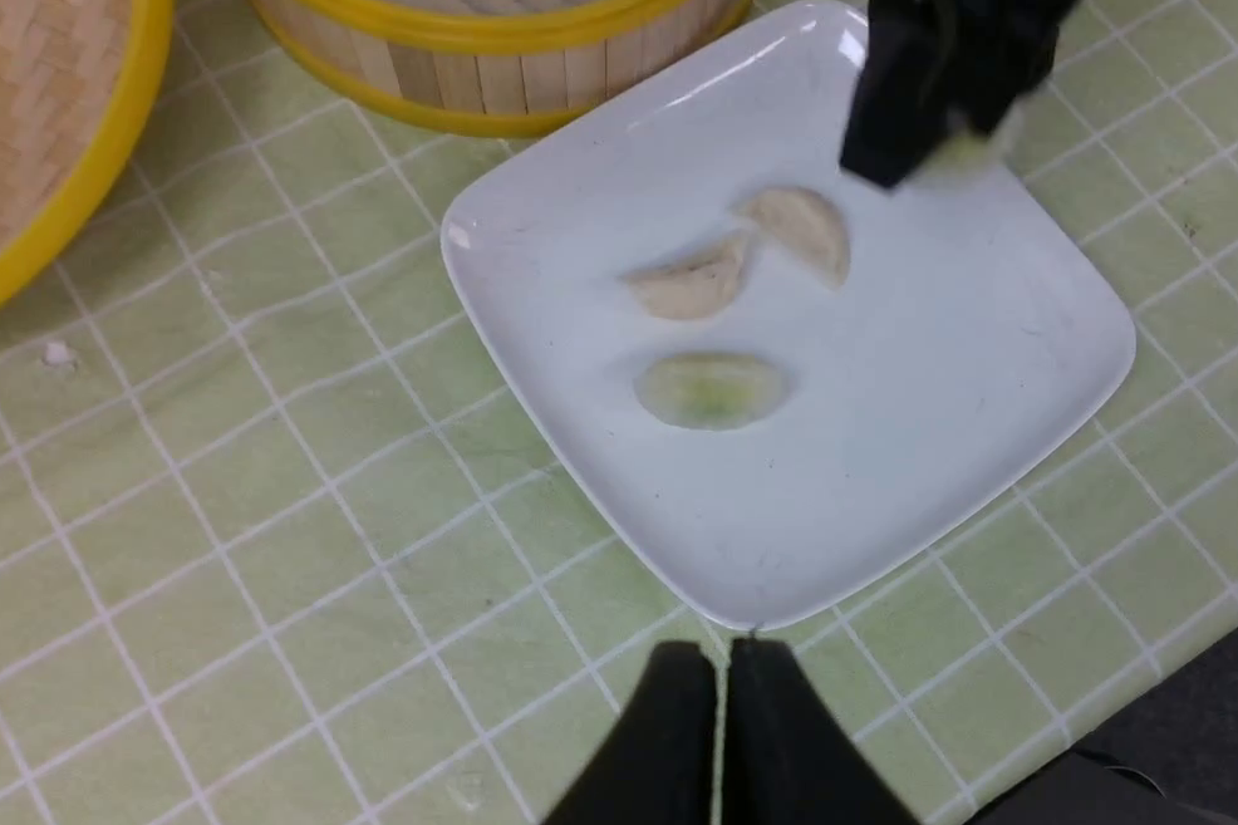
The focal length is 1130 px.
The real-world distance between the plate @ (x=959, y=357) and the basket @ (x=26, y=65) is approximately 16 in.
